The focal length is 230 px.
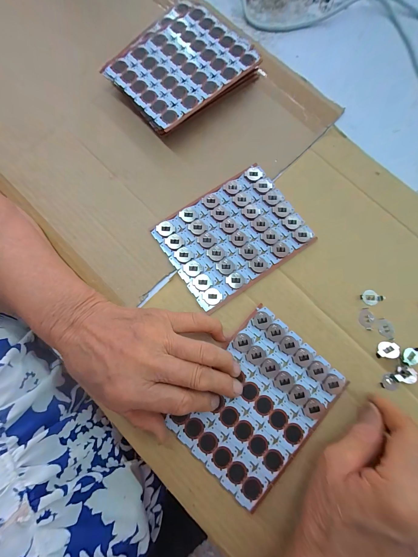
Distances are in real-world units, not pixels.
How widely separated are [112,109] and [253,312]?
0.997 feet

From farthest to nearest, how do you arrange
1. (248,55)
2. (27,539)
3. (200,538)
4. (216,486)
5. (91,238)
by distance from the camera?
(200,538) → (248,55) → (91,238) → (216,486) → (27,539)

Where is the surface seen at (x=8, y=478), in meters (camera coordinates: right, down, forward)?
(-0.131, 0.131, 0.150)

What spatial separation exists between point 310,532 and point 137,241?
0.288 m

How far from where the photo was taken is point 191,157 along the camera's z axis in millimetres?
276

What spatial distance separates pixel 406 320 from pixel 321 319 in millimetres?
89

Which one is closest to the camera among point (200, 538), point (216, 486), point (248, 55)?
point (216, 486)

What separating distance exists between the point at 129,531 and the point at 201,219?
0.302m

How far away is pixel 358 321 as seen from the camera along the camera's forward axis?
241mm

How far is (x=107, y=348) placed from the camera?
0.579 ft

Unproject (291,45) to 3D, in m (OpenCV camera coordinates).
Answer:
(0.120, -0.339, 0.331)

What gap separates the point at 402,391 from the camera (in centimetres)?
22.7

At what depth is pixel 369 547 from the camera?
5.80 inches

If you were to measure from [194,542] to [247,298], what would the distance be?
410mm

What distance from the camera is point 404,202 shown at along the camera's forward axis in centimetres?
27.3

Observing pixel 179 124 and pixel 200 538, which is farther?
pixel 200 538

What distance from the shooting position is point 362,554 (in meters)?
0.149

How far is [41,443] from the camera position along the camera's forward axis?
6.94 inches

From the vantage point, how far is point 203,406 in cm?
19.7

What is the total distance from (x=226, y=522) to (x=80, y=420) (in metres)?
0.161

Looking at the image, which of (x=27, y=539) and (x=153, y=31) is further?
(x=153, y=31)

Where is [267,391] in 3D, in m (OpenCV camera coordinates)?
(0.058, 0.111, 0.223)

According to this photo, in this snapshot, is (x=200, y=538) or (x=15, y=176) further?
(x=200, y=538)
